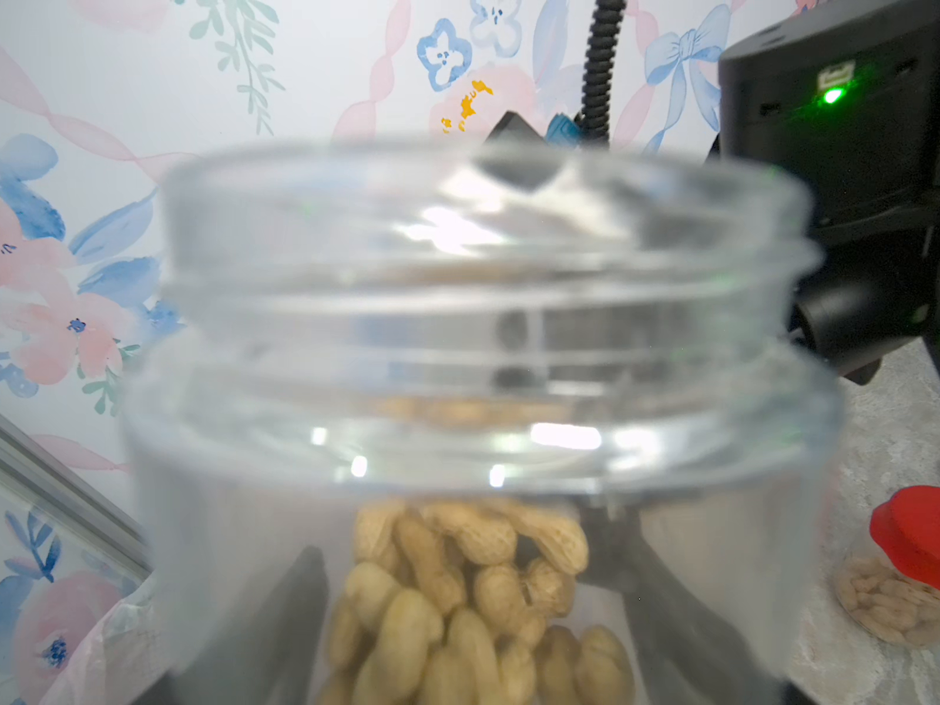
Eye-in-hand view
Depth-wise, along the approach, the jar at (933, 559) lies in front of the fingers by 5in.
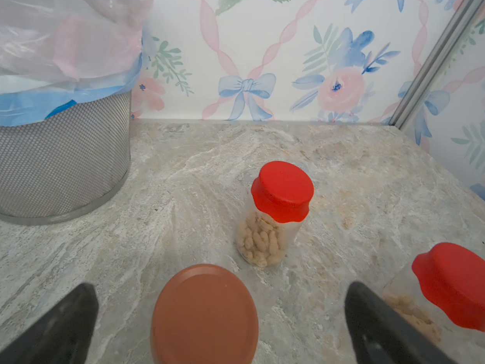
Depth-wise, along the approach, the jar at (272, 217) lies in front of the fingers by 6in.
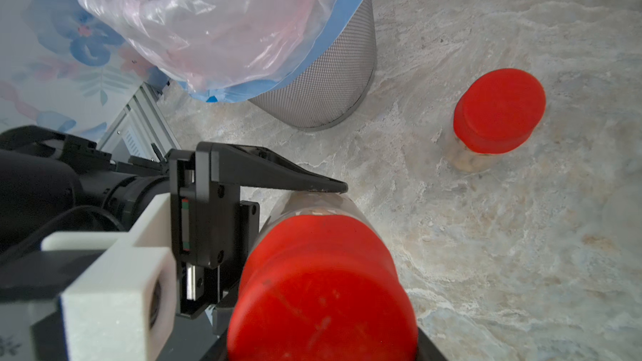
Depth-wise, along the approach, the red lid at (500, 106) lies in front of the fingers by 7in.
